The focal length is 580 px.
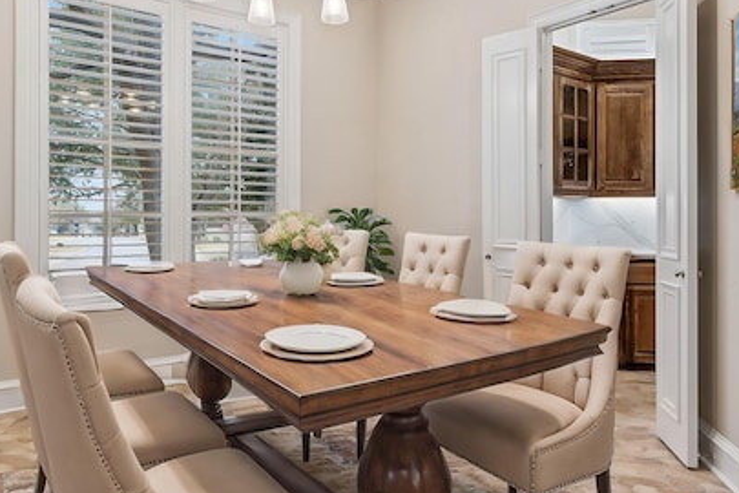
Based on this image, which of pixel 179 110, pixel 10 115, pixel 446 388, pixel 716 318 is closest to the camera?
pixel 446 388

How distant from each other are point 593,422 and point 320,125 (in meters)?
3.63

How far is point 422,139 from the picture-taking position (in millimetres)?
4790

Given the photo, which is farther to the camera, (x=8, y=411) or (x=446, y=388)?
(x=8, y=411)

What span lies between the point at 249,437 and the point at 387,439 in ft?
4.00

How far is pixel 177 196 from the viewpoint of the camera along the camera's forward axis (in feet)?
13.7

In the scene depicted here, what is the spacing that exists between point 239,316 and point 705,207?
2389 mm

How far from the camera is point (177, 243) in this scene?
4185mm

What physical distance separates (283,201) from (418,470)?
334 centimetres

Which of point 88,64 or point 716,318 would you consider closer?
point 716,318

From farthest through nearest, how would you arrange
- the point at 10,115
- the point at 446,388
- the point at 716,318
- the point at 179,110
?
1. the point at 179,110
2. the point at 10,115
3. the point at 716,318
4. the point at 446,388

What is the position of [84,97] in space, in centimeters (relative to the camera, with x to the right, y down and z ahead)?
(-188, -99, 376)

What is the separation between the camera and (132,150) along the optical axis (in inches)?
157

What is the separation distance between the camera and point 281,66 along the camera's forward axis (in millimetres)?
4645

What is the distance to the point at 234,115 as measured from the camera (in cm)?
443

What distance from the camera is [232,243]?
4483mm

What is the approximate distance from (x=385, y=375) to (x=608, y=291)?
1.09 m

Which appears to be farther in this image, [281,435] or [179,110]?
[179,110]

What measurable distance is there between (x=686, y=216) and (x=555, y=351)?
1.60m

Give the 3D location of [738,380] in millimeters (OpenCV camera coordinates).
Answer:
(1649, 595, 2620)

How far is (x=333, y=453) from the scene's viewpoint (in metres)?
2.97

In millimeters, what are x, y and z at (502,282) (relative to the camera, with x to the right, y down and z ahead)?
(915, 238, 3990)

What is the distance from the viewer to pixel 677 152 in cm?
285
